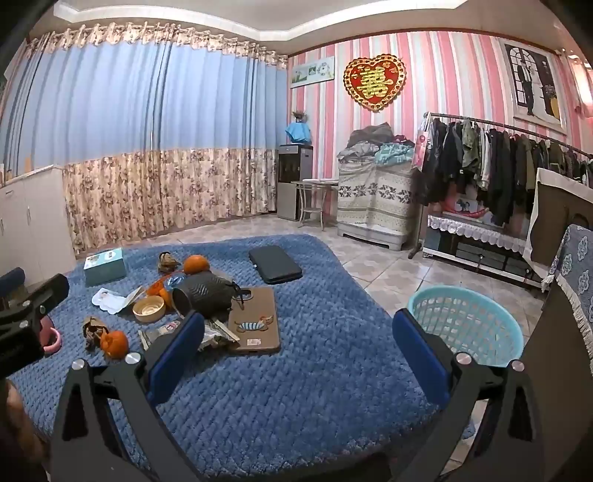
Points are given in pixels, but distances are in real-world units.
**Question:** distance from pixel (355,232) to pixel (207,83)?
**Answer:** 247 cm

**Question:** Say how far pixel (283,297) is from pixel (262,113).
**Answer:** 306 cm

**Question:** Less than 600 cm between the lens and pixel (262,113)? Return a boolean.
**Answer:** true

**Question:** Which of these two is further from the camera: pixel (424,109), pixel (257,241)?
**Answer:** pixel (424,109)

